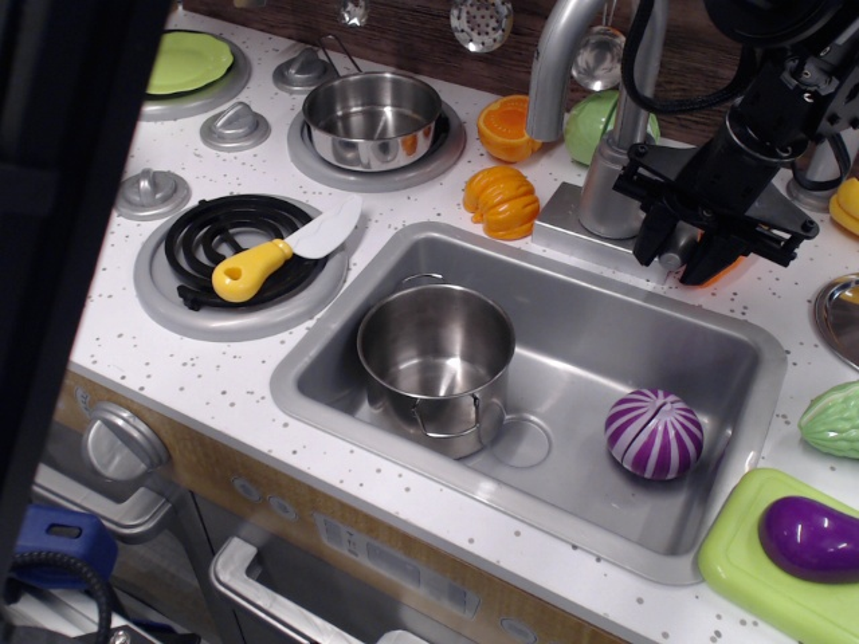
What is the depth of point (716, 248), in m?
0.445
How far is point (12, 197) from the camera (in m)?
0.130
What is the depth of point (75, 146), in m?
0.133
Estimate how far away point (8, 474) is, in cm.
16.2
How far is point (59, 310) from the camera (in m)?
0.148
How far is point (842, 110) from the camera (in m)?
0.350
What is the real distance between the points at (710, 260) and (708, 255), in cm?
1.5
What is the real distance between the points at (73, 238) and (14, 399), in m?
0.035
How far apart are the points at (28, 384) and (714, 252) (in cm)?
37.4
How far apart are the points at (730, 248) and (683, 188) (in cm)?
4.3
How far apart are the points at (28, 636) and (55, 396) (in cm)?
14.4
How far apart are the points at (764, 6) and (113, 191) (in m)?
0.205
